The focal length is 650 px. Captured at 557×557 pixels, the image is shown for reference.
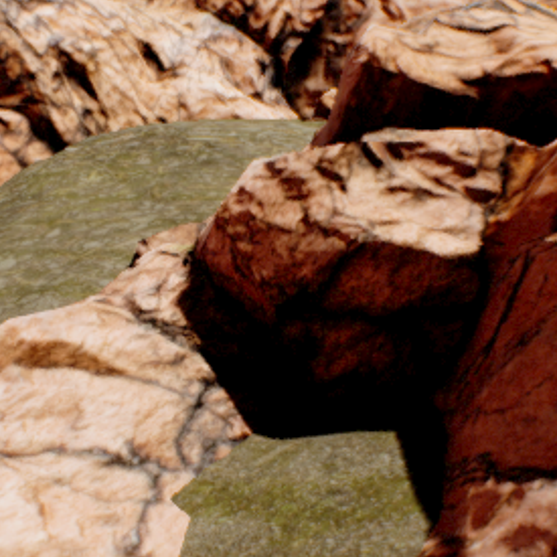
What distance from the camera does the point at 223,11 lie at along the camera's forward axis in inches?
2109

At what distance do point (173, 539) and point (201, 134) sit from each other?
93.9 ft

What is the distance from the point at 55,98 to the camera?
37.4 metres

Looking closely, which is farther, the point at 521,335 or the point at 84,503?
the point at 84,503

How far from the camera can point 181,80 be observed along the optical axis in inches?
1885

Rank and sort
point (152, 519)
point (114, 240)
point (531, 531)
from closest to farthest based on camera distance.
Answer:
point (531, 531) → point (152, 519) → point (114, 240)

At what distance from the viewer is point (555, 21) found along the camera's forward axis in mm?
17834

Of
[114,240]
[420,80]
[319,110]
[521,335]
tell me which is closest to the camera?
[521,335]

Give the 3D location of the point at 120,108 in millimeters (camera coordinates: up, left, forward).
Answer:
(11216, 10600, 41932)

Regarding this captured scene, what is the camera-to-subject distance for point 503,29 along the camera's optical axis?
51.5 feet

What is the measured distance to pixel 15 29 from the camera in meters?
37.0

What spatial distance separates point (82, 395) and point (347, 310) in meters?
5.00

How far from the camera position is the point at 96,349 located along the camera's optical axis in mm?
12297

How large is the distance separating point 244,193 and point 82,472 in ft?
20.8

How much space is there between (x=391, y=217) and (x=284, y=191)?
7.49 ft

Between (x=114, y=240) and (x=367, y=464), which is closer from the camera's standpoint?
(x=367, y=464)

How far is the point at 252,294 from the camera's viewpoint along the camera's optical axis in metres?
12.7

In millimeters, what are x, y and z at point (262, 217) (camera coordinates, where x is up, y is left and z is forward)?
(1167, 405, 12704)

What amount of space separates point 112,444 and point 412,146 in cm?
774

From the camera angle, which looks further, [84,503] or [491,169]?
[491,169]

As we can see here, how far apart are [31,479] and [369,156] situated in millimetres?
8323

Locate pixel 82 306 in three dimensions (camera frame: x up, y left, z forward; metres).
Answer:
(-0.61, 4.27, 13.42)

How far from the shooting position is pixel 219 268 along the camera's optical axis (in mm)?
13539
